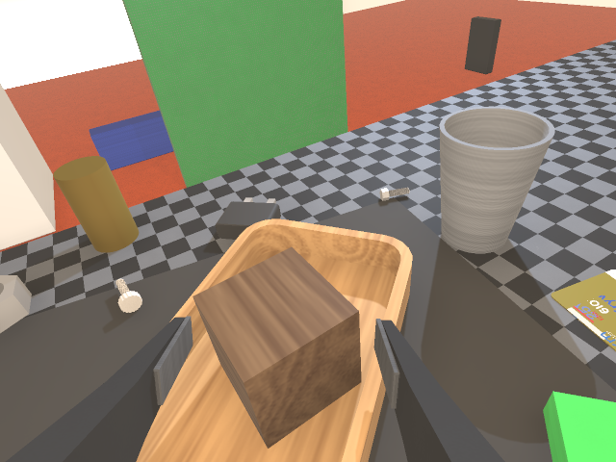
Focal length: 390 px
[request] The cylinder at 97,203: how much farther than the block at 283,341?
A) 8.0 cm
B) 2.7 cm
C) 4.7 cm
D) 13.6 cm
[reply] D)
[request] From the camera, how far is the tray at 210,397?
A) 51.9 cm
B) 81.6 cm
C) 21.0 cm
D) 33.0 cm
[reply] C)
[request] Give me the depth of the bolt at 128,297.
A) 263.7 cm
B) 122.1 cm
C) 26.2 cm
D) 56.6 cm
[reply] C)
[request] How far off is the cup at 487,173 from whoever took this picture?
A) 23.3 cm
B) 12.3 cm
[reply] A)
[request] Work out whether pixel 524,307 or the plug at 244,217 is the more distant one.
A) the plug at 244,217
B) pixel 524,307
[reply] A)
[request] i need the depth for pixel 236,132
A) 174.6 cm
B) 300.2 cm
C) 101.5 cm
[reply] A)
